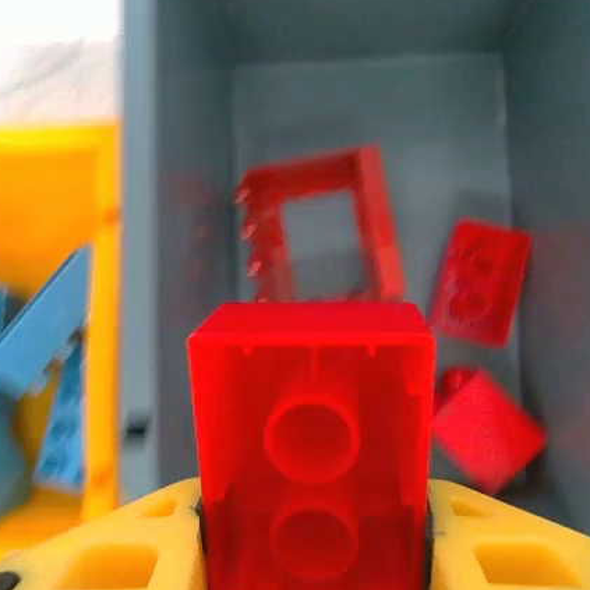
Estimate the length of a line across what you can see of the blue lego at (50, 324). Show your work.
Actual size ≈ 2.1 cm
Opposite edges: (27, 305), (69, 339)
Size in the image = √((69 - 27)² + (339 - 305)²) = 54 px
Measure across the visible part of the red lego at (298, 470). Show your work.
Actual size ≈ 3.0 cm
Opposite edges: (200, 470), (427, 470)
Size in the image = 427 - 200 = 227 px
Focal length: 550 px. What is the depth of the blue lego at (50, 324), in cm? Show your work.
Distance = focal length · actual size / size in the image = 550 · 2.1 / 54 = 21.4 cm
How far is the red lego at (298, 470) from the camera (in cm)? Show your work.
Distance = focal length · actual size / size in the image = 550 · 3.0 / 227 = 7.3 cm
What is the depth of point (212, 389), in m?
0.071
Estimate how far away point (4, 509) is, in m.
0.228
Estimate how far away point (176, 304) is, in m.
0.160
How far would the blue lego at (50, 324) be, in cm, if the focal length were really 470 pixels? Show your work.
Distance = focal length · actual size / size in the image = 470 · 2.1 / 54 = 18.3 cm
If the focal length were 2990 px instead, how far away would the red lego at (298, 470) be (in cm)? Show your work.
Distance = focal length · actual size / size in the image = 2990 · 3.0 / 227 = 39.5 cm
